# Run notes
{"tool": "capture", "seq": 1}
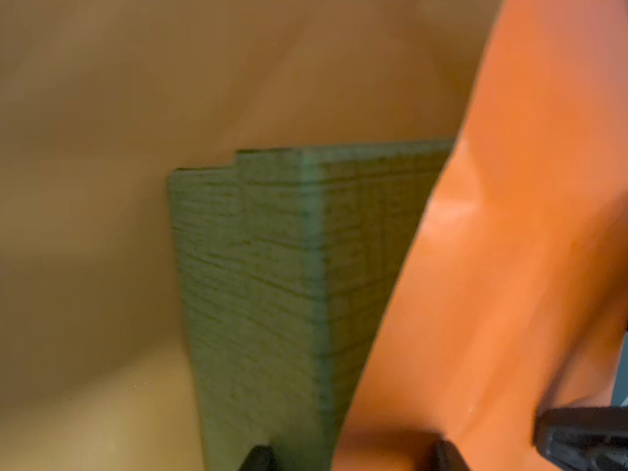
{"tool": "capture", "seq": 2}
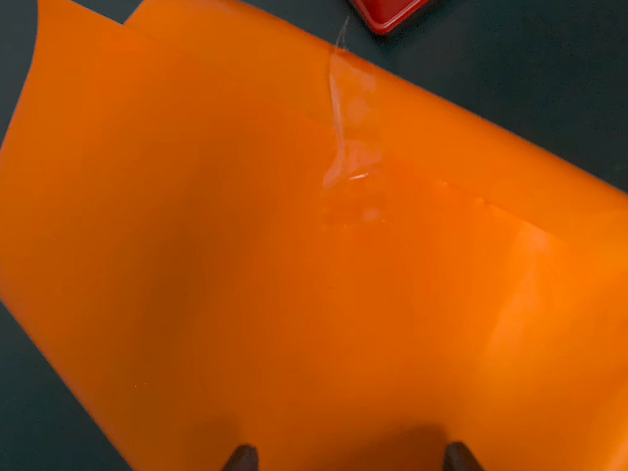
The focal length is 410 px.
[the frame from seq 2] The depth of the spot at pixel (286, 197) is 4.4 inches.
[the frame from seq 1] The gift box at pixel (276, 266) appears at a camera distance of 3.0 inches.
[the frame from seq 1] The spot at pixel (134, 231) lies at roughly 4.6 inches from the camera.
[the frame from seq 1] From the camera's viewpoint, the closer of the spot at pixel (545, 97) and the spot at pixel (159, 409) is the spot at pixel (545, 97).
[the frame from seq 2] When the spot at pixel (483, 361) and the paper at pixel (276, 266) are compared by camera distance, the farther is the paper at pixel (276, 266).
